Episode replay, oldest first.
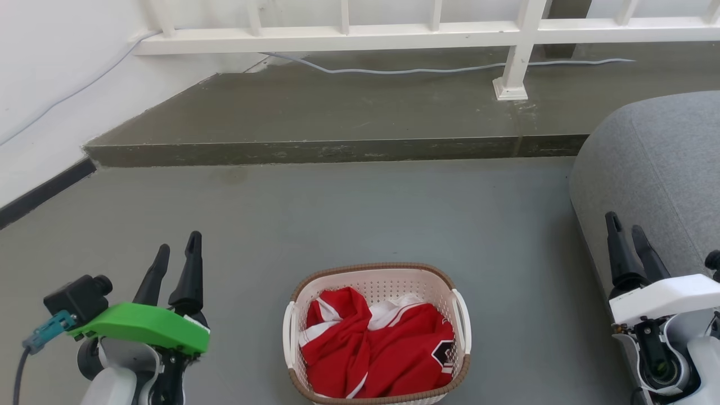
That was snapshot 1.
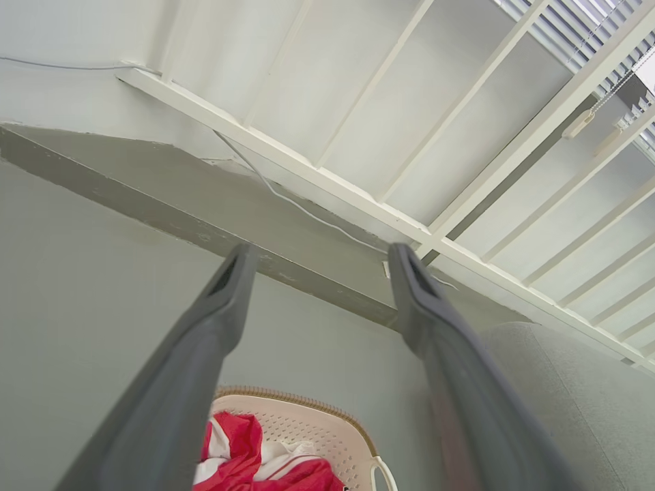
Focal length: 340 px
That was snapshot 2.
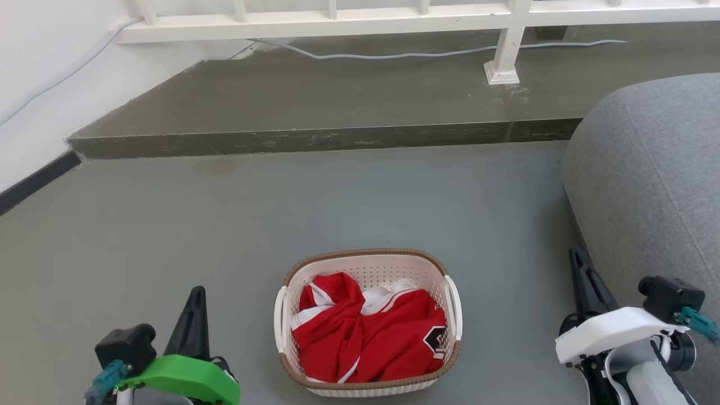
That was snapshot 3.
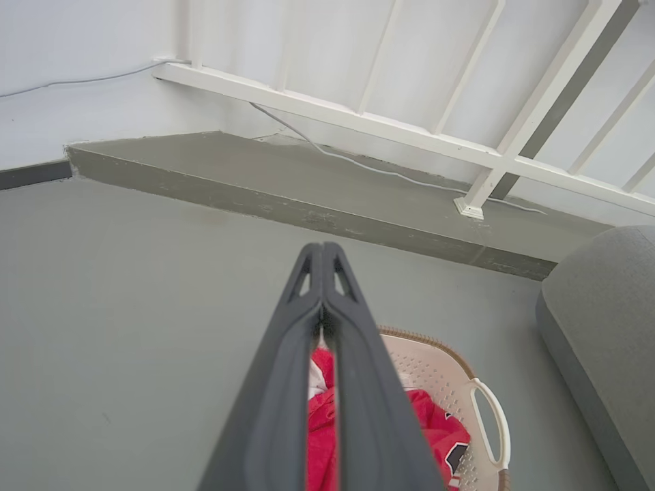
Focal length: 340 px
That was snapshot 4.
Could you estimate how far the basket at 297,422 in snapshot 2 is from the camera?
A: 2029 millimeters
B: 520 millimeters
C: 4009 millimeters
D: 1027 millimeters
B
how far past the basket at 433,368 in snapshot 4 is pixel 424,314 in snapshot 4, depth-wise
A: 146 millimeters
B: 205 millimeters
B
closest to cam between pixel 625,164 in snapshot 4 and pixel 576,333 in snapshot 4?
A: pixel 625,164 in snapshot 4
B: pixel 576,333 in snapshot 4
B
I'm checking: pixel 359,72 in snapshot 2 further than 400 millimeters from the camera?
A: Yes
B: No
A
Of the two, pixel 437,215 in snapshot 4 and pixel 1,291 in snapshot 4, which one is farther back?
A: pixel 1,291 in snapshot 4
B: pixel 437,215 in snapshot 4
B
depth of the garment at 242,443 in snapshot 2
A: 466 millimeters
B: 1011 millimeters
A
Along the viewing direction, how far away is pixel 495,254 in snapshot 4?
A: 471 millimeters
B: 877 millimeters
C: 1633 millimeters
B
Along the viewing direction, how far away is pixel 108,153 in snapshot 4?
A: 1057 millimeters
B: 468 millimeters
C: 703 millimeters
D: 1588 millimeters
C
